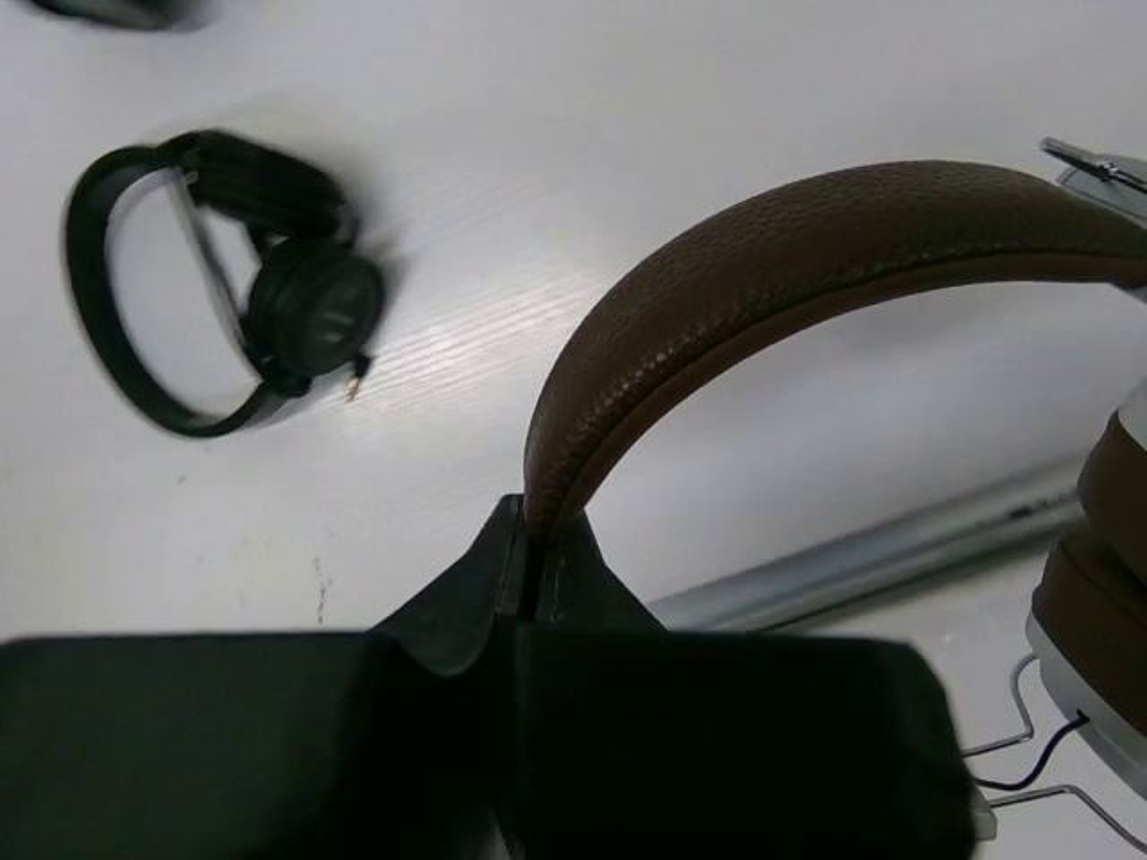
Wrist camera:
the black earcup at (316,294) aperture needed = 63 millimeters.
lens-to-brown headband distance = 95 millimeters.
